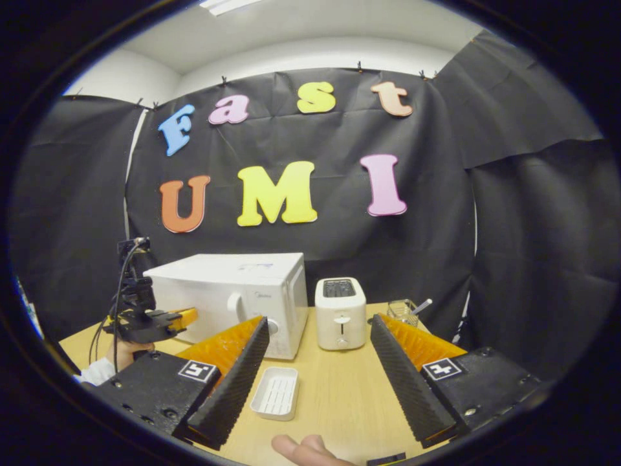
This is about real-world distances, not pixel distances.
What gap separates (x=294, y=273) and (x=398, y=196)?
58.3 cm

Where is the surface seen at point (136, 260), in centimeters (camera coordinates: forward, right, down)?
(81.9, -94.2, 16.2)

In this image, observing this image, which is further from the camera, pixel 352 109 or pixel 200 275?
pixel 352 109

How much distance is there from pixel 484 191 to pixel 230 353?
97.0 cm

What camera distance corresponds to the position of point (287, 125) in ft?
2.878

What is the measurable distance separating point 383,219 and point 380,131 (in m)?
0.469

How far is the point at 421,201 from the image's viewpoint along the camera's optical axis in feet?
2.612

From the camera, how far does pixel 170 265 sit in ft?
1.825

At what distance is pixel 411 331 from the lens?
0.105m

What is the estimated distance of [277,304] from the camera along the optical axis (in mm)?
393

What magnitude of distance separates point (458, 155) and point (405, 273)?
2.258ft

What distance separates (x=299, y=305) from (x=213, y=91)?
1.352 m

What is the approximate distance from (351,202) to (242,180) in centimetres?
50.5

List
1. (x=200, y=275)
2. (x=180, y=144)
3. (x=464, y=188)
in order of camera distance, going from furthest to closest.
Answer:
(x=180, y=144) → (x=464, y=188) → (x=200, y=275)

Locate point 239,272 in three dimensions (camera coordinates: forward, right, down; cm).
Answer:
(46.3, -17.0, 10.7)

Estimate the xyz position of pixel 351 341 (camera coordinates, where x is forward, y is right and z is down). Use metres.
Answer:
(0.448, 0.103, 0.308)

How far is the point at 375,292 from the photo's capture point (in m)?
0.836

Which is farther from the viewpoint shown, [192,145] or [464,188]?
[192,145]

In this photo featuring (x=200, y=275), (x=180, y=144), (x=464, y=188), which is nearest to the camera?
(x=200, y=275)

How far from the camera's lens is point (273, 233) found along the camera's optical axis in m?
0.884

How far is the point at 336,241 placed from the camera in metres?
0.850

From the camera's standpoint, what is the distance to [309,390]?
0.987ft

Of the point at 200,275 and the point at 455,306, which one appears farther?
the point at 455,306
